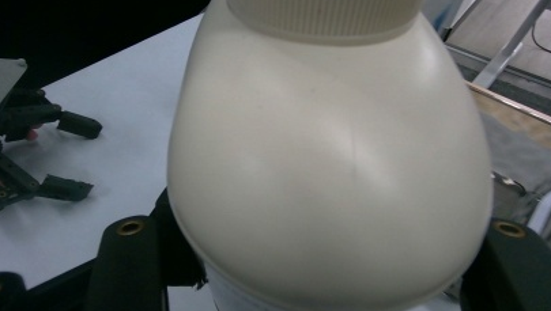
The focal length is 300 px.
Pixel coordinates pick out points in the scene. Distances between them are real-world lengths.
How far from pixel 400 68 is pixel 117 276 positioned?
0.250ft

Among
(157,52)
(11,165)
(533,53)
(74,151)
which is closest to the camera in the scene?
(11,165)

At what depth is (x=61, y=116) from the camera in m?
0.31

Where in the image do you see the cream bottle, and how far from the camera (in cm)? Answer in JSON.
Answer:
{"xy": [331, 154], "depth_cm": 5.9}

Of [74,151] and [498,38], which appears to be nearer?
[74,151]

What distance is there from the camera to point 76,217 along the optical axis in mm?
281

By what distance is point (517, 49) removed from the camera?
1.47 m

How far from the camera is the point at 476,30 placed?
160.3cm

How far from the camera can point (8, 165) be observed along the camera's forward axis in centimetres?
24.5

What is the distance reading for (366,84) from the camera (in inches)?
2.49

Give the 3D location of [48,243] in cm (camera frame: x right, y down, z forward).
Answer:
(-20.9, 8.1, 26.6)

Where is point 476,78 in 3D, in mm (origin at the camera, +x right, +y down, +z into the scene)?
(919, -354, 1351)

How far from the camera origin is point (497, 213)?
0.928ft

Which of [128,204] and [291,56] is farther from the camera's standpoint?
[128,204]

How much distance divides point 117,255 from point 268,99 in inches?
1.97

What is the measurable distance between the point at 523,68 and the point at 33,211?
189.2 centimetres

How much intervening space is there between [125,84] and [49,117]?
0.374 feet

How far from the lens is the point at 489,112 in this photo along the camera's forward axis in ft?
0.92
